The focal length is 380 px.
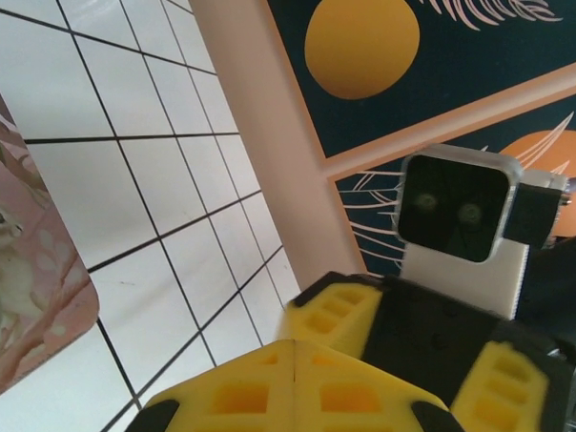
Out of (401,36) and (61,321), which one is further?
(401,36)

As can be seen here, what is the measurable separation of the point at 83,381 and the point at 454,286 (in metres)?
0.236

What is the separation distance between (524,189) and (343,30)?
1.783 feet

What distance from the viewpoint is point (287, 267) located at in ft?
2.073

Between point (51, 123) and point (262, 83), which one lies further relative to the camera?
point (262, 83)

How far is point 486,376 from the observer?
0.383ft

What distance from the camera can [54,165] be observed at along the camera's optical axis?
0.911 ft

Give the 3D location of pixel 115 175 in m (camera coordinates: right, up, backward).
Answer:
(-0.152, 0.035, -0.332)

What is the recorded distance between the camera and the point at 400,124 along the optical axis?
61.1cm

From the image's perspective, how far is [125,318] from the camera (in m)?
0.292

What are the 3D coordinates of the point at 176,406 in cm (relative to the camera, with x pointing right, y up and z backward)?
(-1.9, -3.2, -6.2)

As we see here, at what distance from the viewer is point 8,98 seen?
26.0cm

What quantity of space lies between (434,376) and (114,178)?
292 mm

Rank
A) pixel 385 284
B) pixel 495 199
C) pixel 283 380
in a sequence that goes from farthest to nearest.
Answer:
pixel 385 284, pixel 495 199, pixel 283 380

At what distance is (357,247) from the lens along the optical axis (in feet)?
2.204

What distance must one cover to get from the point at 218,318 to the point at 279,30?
18.87 inches

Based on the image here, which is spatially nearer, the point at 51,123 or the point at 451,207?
the point at 451,207

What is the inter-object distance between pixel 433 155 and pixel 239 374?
0.118m

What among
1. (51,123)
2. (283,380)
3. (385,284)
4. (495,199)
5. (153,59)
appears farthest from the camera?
(153,59)

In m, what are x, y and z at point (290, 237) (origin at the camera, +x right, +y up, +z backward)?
(0.004, -0.040, -0.677)

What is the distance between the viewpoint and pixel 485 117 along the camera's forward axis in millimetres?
575

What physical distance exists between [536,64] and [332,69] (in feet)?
0.978

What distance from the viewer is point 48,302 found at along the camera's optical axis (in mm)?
152
